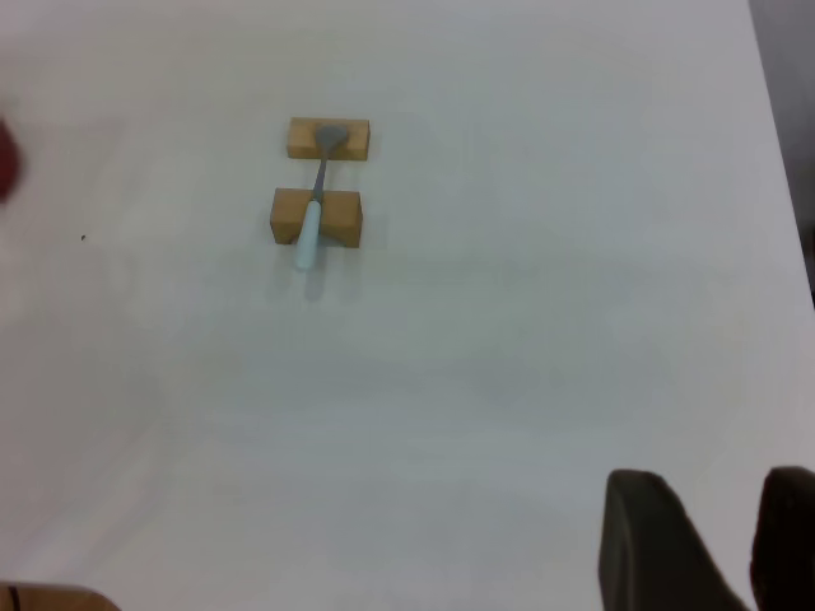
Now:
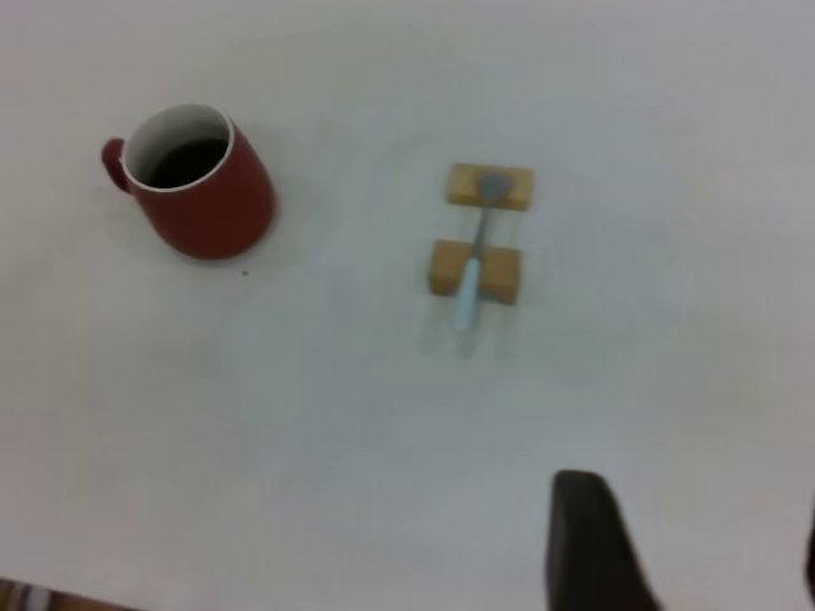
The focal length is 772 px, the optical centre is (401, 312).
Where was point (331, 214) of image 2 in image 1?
[169, 173]
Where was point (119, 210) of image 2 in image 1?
out of view
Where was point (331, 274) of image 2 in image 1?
[172, 230]
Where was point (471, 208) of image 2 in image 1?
[312, 160]
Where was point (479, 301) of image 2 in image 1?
[322, 242]
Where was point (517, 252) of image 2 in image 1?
[358, 195]
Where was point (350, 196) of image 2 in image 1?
[188, 155]
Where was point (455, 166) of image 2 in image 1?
[292, 120]
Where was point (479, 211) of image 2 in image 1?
[319, 162]
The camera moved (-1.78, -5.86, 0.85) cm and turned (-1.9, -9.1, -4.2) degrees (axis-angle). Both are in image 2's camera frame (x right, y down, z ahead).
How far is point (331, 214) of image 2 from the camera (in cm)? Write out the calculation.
Same point in image 1: (169, 173)
Lens distortion: small
Without the rotation = (169, 173) rotated by (1.9, 9.1, 4.2) degrees = (308, 140)
Parallax in y = 140 - 214 = -74 px
Pixels from centre = 140 - 312 = -172 px
Depth = (focal length * move down - pixels from centre * move ahead) / parallax = (772 * (-5.86) - (-172) * 0.85) / (-74) = (-4523.92 - (-146.2)) / (-74) = -4377.72 / (-74) = 59.2 cm
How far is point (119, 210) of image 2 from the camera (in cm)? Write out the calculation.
Same point in image 1: out of view, so can't triangulate
Estimated depth: about 61.7 cm
